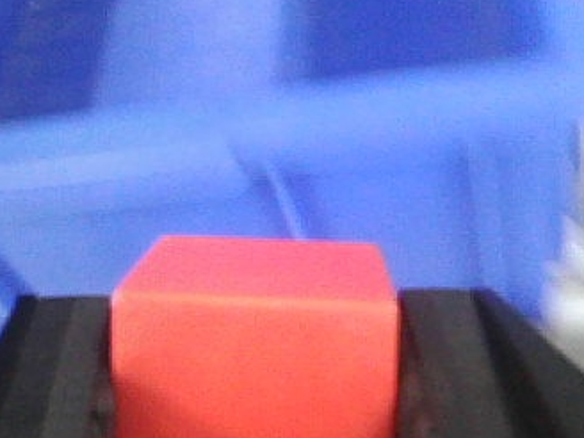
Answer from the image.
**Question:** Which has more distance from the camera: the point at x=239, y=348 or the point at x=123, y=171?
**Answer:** The point at x=123, y=171.

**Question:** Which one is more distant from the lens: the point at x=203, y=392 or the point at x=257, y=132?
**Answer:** The point at x=257, y=132.

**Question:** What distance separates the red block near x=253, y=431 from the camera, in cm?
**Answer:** 10.6 cm.

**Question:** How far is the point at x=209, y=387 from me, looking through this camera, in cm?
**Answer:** 10.4 cm.

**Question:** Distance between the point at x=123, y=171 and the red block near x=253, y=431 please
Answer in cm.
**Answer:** 18.5 cm.

